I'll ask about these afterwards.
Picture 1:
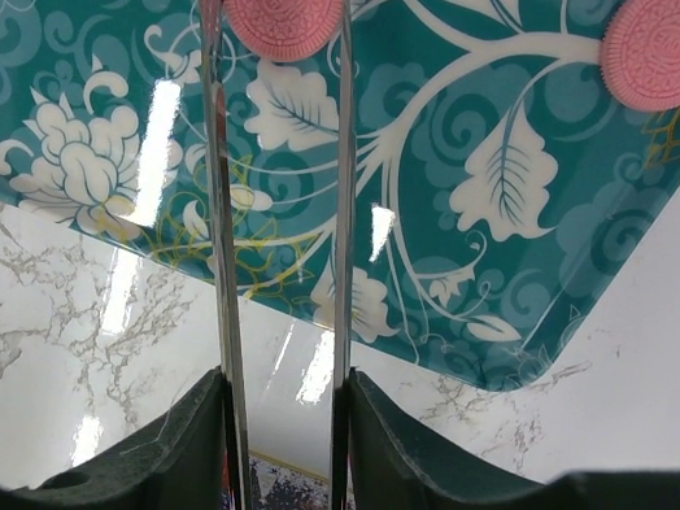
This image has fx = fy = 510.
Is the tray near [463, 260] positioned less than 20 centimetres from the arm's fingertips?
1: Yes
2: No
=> 1
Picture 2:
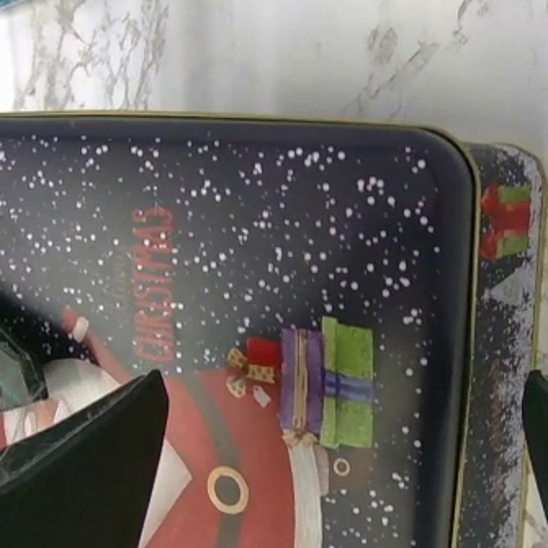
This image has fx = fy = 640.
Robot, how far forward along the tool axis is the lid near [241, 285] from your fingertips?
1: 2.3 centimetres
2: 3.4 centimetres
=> 1
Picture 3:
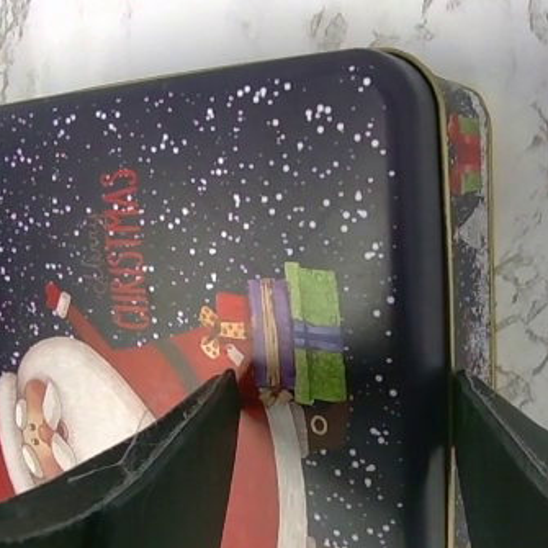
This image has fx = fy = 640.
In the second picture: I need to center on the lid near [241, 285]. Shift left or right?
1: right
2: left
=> 2
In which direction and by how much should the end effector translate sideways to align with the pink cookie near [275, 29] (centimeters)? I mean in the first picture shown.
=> 0.3 centimetres left
